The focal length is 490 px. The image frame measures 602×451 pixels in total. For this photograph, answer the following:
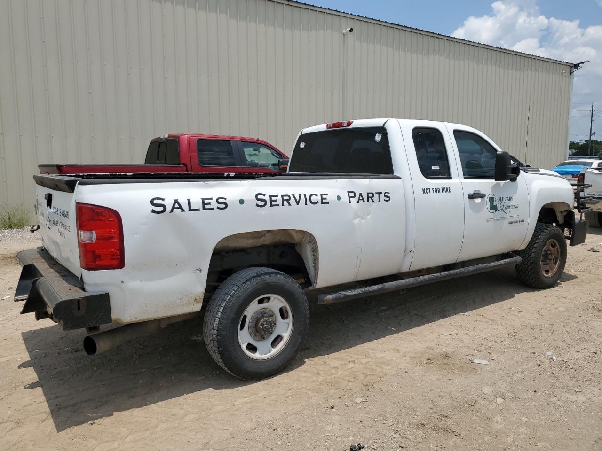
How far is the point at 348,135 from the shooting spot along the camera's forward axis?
5.13 meters

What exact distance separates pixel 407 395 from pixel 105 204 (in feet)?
7.88

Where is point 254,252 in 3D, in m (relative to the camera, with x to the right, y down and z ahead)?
(-0.38, 0.21, 3.96)

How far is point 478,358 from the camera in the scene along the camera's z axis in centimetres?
411

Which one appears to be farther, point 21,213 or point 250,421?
point 21,213

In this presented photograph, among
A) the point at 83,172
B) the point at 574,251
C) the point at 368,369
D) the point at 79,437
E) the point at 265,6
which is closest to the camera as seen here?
the point at 79,437

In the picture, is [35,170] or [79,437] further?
[35,170]

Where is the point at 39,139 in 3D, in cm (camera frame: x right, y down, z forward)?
(-542, -179, 1016)

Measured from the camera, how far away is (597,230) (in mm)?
11055

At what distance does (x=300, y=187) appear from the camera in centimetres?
384

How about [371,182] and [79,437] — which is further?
[371,182]

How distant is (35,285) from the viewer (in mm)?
3441

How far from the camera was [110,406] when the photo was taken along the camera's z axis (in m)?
3.36

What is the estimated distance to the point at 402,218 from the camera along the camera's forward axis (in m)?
4.41

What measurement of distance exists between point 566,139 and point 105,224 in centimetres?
2293

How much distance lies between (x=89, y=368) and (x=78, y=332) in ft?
2.66

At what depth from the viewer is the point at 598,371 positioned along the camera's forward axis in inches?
152

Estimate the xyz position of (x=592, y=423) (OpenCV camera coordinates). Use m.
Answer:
(1.86, 1.26, 3.12)

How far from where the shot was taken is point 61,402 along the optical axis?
340cm

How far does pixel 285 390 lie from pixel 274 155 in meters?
6.24

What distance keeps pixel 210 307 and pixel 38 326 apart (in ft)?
7.99

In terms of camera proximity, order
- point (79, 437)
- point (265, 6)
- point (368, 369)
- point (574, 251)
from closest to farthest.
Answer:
1. point (79, 437)
2. point (368, 369)
3. point (574, 251)
4. point (265, 6)

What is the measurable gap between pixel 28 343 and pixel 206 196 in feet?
8.14
